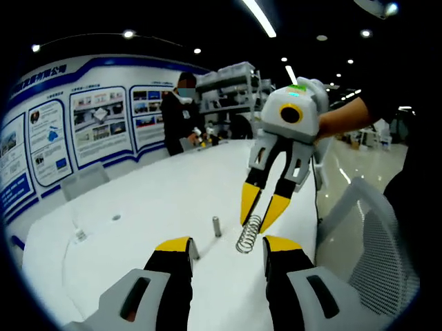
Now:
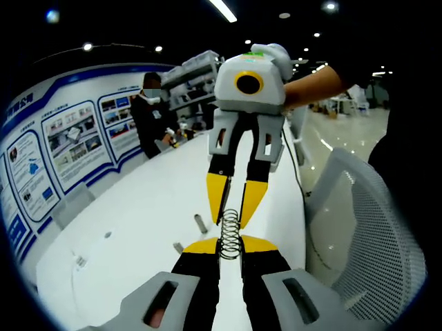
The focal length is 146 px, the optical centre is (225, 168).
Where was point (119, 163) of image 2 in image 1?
[140, 153]
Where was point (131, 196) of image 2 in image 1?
[148, 187]
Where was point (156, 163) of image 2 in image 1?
[179, 161]
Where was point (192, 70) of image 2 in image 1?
[227, 78]
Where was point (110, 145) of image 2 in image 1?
[134, 133]
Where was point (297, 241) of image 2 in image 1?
hidden
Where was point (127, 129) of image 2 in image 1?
[153, 123]
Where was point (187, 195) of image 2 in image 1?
[206, 197]
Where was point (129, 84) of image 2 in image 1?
[163, 79]
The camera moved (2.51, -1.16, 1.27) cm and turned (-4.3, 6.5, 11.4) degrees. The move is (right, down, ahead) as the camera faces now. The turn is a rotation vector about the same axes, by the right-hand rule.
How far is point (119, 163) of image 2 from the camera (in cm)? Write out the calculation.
Match in image 1: (140, 153)
Lens distortion: too large to triangulate
Estimated depth ≈ 187.6 cm
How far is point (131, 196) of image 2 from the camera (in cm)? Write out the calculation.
Match in image 1: (148, 187)
Lens distortion: too large to triangulate
Estimated depth ≈ 61.2 cm
